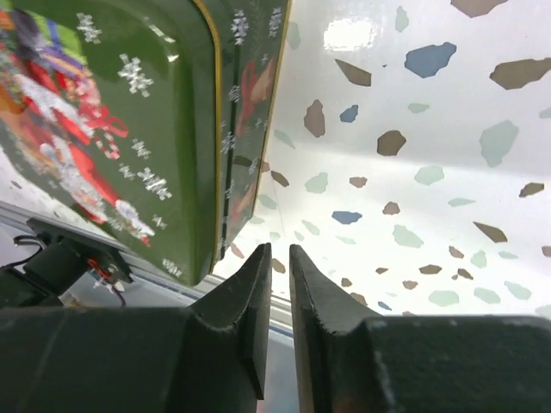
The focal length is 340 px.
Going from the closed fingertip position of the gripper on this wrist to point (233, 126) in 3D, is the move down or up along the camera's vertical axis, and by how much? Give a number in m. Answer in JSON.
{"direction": "up", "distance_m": 0.054}

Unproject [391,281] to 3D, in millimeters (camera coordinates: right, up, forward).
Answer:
(75, -48, 232)

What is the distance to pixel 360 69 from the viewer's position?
0.481ft

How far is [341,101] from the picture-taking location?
161 mm

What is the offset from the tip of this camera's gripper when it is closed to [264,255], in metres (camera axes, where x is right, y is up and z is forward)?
(-0.005, 0.001, -0.023)

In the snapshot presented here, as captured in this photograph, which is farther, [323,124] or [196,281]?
[196,281]

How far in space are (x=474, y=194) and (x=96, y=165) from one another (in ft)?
0.610

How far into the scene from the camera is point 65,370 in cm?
3.0

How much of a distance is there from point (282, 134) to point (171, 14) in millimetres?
101

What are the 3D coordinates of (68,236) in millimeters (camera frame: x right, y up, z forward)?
(-300, -34, 470)

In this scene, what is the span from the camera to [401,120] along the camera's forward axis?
15.4 centimetres

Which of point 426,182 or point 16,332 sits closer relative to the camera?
point 16,332

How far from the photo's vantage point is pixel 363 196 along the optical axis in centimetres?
19.4

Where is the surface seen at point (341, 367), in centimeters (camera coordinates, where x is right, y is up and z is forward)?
(0.8, -2.2, 4.8)

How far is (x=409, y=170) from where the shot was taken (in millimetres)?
169

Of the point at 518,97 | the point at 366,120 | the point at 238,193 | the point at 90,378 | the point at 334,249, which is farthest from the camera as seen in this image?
the point at 334,249

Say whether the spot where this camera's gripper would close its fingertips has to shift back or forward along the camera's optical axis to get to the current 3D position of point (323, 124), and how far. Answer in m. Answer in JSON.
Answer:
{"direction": "forward", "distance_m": 0.024}

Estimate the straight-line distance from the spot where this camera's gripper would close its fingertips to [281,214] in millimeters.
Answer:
90

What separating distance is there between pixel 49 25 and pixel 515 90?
16.8 cm

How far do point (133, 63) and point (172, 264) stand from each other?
0.127 m

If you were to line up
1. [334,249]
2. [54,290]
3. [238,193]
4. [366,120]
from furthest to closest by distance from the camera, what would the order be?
[54,290] > [334,249] > [238,193] > [366,120]

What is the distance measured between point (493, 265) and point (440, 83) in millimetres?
108

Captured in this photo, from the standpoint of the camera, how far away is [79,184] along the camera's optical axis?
19.7 centimetres

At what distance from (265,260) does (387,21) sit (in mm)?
103

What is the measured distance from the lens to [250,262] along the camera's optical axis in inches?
4.65

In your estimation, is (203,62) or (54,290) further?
(54,290)

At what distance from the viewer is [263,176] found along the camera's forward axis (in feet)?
0.723
